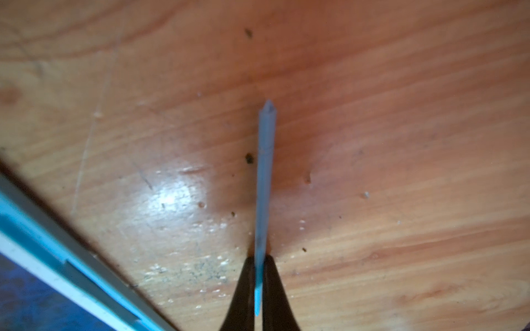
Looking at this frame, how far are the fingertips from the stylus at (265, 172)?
54mm
